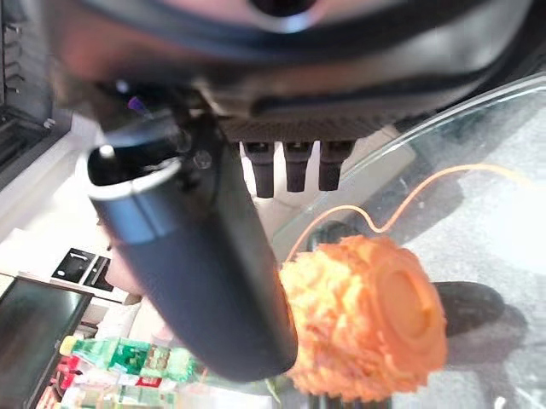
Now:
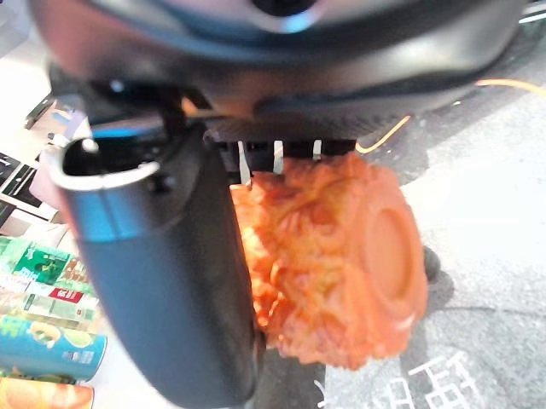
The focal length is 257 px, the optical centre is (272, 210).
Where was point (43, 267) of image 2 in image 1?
[131, 360]
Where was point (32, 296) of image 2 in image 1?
[124, 387]
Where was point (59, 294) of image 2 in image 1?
[143, 381]
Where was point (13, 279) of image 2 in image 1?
[107, 374]
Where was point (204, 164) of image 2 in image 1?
on the gripper
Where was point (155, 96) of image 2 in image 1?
on the gripper
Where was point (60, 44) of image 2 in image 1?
on the gripper
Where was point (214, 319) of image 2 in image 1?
on the gripper
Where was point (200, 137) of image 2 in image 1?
on the gripper
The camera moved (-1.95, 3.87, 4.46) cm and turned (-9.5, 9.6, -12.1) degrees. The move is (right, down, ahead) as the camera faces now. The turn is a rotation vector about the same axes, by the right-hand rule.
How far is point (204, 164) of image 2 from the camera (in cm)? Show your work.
In image 1: it moves with the camera, so can't triangulate
Depth by eye ≈ 5.1 cm
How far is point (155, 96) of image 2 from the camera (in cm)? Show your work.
In image 1: it moves with the camera, so can't triangulate
Depth by eye ≈ 4.8 cm
